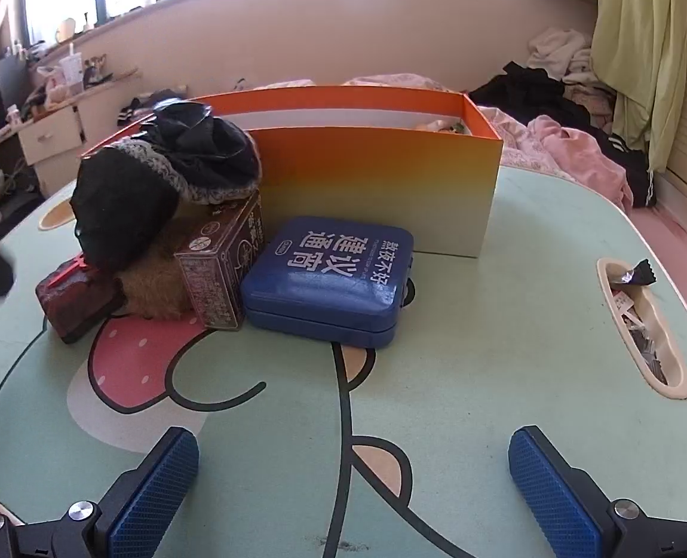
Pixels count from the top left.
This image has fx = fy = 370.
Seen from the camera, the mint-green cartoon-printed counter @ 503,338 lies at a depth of 6 inches.
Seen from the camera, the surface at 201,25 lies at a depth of 44 inches.
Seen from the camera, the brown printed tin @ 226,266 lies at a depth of 5 inches.
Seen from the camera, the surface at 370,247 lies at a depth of 6 inches.
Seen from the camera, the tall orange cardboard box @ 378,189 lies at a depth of 7 inches.
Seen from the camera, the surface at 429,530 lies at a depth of 3 inches.
